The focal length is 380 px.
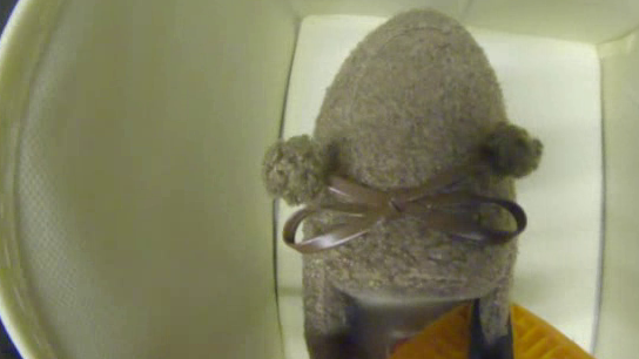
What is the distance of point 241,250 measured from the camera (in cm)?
19.5

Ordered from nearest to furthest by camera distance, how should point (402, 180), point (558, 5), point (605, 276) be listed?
point (402, 180)
point (558, 5)
point (605, 276)

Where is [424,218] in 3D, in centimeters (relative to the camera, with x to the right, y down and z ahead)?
(3.1, 1.4, 11.3)

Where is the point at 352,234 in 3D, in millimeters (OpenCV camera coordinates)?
(10, 20, 122)

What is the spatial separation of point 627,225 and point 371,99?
0.520 ft

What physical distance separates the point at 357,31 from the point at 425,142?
0.135 m

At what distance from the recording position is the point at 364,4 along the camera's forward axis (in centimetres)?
19.8

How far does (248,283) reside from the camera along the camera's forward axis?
200 millimetres

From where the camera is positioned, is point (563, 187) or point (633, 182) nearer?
point (633, 182)

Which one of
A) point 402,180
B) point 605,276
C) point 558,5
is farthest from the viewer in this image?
point 605,276

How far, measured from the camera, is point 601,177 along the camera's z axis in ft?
0.582

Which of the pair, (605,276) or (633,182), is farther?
(605,276)

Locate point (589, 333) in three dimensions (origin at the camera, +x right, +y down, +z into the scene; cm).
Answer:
(15.3, 11.7, 17.8)

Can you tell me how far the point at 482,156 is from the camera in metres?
0.110

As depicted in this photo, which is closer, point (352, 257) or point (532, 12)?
point (352, 257)

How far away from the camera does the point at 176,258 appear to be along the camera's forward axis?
0.471 ft

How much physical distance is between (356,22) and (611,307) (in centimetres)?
25.2

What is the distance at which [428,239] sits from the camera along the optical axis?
4.47 inches

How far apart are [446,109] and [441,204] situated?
0.035 meters

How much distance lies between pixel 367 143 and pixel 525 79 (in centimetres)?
13.2

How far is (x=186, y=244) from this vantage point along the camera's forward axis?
0.151 m

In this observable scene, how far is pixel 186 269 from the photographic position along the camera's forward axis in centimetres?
15.0

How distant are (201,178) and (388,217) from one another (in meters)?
0.086
